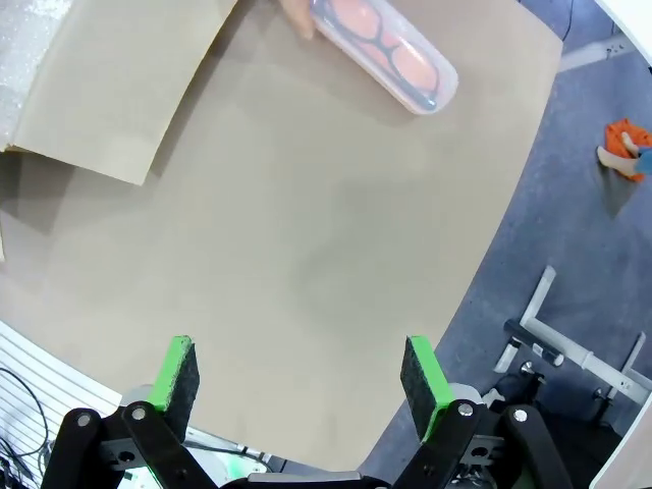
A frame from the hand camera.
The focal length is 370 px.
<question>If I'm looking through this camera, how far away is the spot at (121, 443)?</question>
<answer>8 cm</answer>
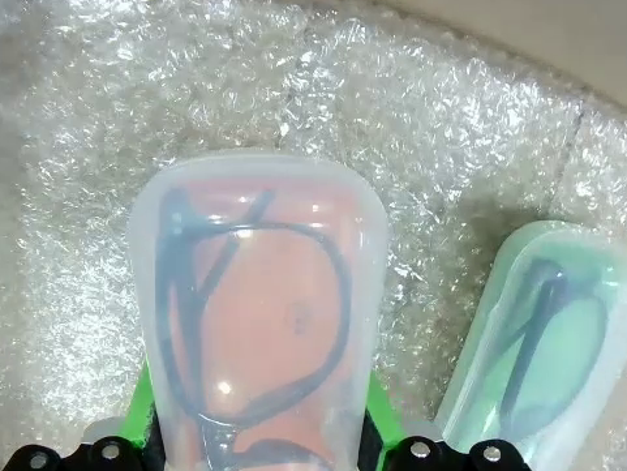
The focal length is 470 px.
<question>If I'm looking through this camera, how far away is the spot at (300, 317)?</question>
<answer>11 cm</answer>
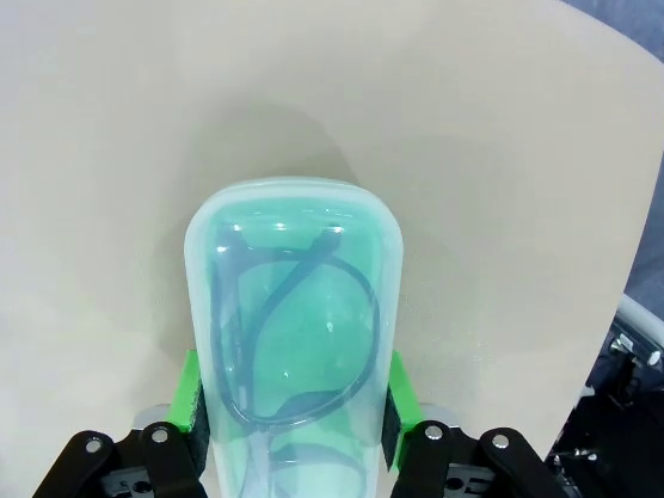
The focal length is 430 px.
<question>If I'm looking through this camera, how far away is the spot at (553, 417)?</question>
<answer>19 cm</answer>
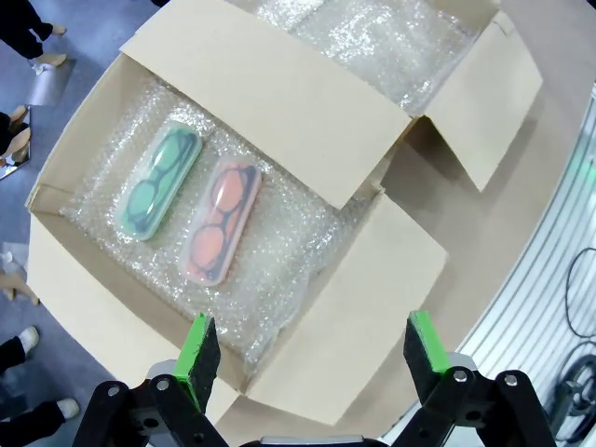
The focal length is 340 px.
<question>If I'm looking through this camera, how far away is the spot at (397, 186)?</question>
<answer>42 cm</answer>
